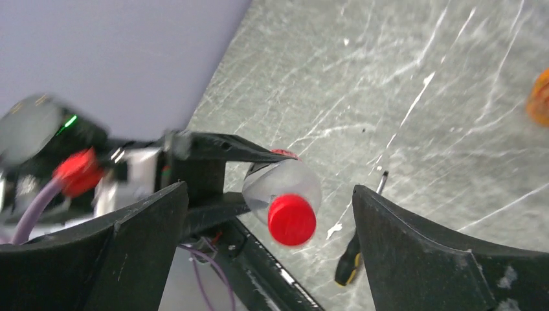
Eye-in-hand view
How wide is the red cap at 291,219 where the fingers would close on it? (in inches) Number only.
1.2
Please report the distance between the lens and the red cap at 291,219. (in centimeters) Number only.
17.4
